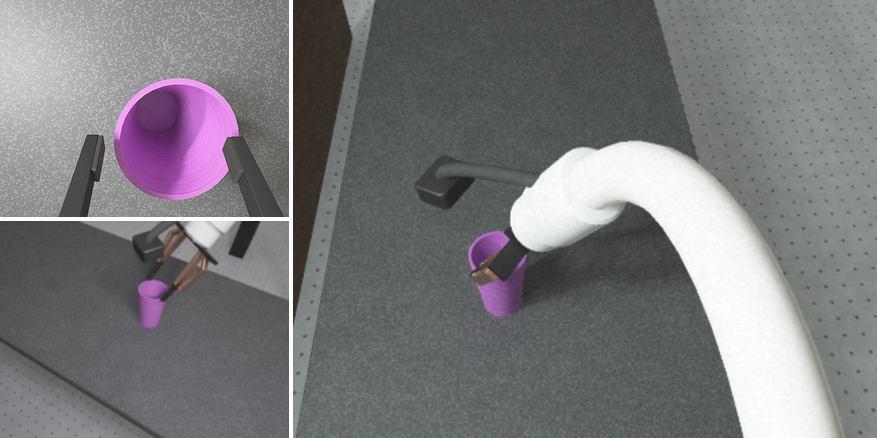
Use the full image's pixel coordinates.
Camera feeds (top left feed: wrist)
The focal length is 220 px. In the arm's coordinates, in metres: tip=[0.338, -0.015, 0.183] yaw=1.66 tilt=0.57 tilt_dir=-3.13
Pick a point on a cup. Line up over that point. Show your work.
Cup: pixel (174, 138)
Where the gripper would land: (149, 109)
Gap right in the image ≈ 0.020 m
Gap up in the image ≈ -0.021 m
Image right, in the arm's axes = (cos(yaw), sin(yaw)) = (cos(1.66), sin(1.66)) = (-0.089, 0.996)
Image up, in the arm's axes = (-sin(yaw), cos(yaw)) = (-0.996, -0.089)
Move = gap right × image right + gap up × image up = 0.020 × (-0.089, 0.996) + (-0.021) × (-0.996, -0.089) = (0.019, 0.022) m
New position = tip + move = (0.338, -0.015) + (0.019, 0.022) = (0.357, 0.007) m
Length of the move = √(0.019² + 0.022²) = 0.029 m
Lined up already (within 0.02 m)? 0.029 ≥ 0.02, so no
